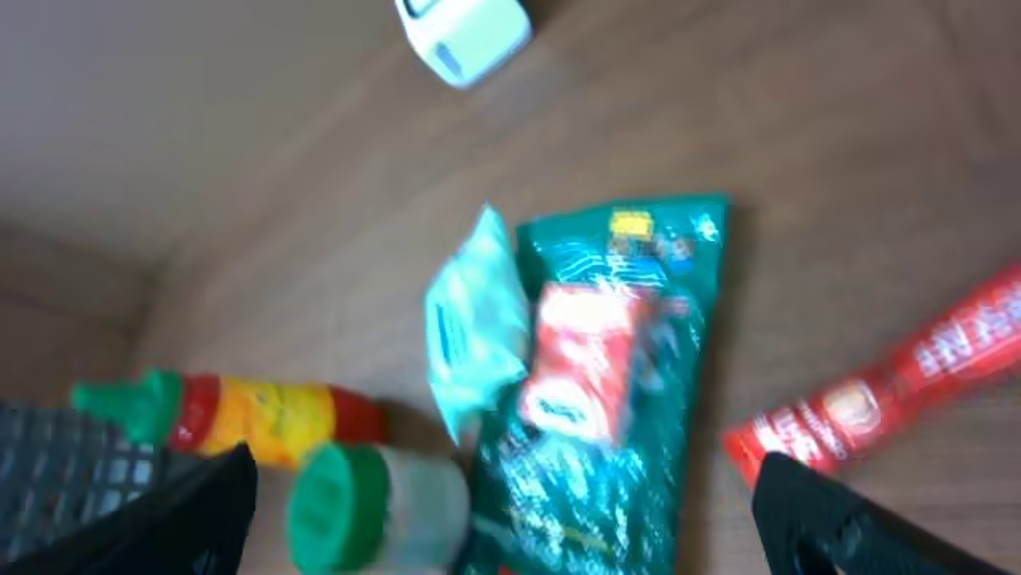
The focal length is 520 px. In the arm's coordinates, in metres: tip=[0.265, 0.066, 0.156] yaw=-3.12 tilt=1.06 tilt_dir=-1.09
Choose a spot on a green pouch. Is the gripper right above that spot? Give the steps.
Green pouch: pixel (576, 500)
Where the gripper would land: (760, 515)
Offset right in the image ≈ -0.075 m
Offset up in the image ≈ 0.008 m
Image right, in the arm's axes = (cos(yaw), sin(yaw)) = (cos(-3.12), sin(-3.12)) = (-1.000, -0.022)
Image up, in the arm's axes = (-sin(yaw), cos(yaw)) = (0.022, -1.000)
Move = offset right * image right + offset up * image up = -0.075 * (-1.000, -0.022) + 0.008 * (0.022, -1.000) = (0.075, -0.006) m
New position = tip + move = (0.265, 0.066) + (0.075, -0.006) = (0.340, 0.060) m
Distance to move = sqrt(0.075^2 + (-0.006)^2) = 0.075 m
Lined up (within 0.02 m)? 0.075 >= 0.02, so no
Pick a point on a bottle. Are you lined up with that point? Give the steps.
Bottle: pixel (197, 414)
Where the gripper would land: (760, 515)
Offset right in the image ≈ -0.249 m
Offset up in the image ≈ 0.051 m
Image right, in the arm's axes = (cos(yaw), sin(yaw)) = (cos(-3.12), sin(-3.12)) = (-1.000, -0.022)
Image up, in the arm's axes = (-sin(yaw), cos(yaw)) = (0.022, -1.000)
Move = offset right * image right + offset up * image up = -0.249 * (-1.000, -0.022) + 0.051 * (0.022, -1.000) = (0.250, -0.046) m
New position = tip + move = (0.265, 0.066) + (0.250, -0.046) = (0.515, 0.020) m
Distance to move = sqrt(0.250^2 + (-0.046)^2) = 0.254 m
Lined up (within 0.02 m)? 0.254 >= 0.02, so no
